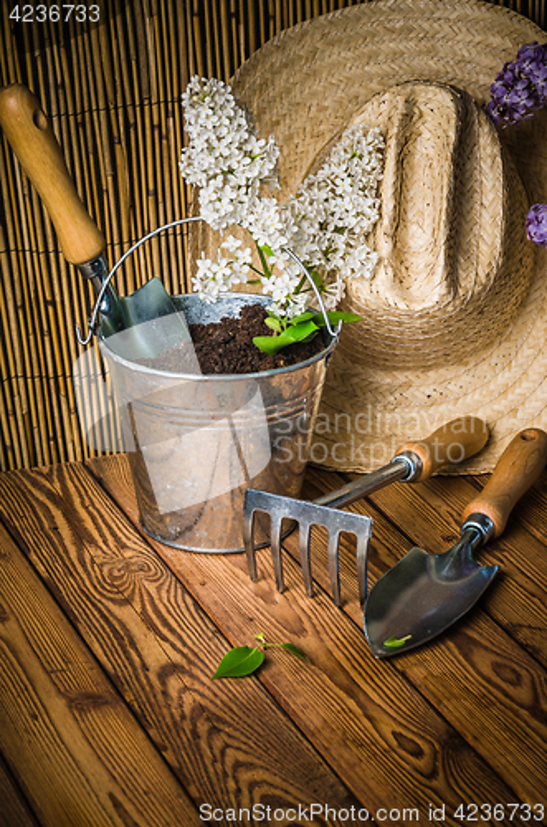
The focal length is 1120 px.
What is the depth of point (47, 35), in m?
0.88
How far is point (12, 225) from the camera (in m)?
0.92
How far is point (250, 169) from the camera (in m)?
0.78
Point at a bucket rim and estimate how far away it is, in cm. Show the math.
Position in the image: (222, 376)
Opposite edges: (111, 358), (332, 349)
Size in pixels = sqrt((332 - 111)^2 + (358 - 349)^2) = 221 px
True size: about 15.1 cm
Depth = focal length * true size / size in pixels = 1120 * 15.1 / 221 = 76.5 cm
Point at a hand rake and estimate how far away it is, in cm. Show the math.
Position in the image: (347, 493)
Opposite edges: (248, 568), (485, 425)
Size in pixels = sqrt((485 - 248)^2 + (568 - 425)^2) = 277 px
True size: about 21.0 cm
Depth = focal length * true size / size in pixels = 1120 * 21.0 / 277 = 84.9 cm
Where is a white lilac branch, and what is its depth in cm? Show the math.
Position in the image: (273, 222)
Opposite edges: (182, 101), (371, 277)
Size in pixels = sqrt((371 - 182)^2 + (277 - 101)^2) = 258 px
True size: about 18.4 cm
Depth = focal length * true size / size in pixels = 1120 * 18.4 / 258 = 79.9 cm
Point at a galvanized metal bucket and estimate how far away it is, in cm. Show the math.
Position in the image: (215, 437)
Opposite edges: (166, 543), (268, 301)
Size in pixels = sqrt((268 - 166)^2 + (543 - 301)^2) = 263 px
True size: about 19.0 cm
Depth = focal length * true size / size in pixels = 1120 * 19.0 / 263 = 80.9 cm
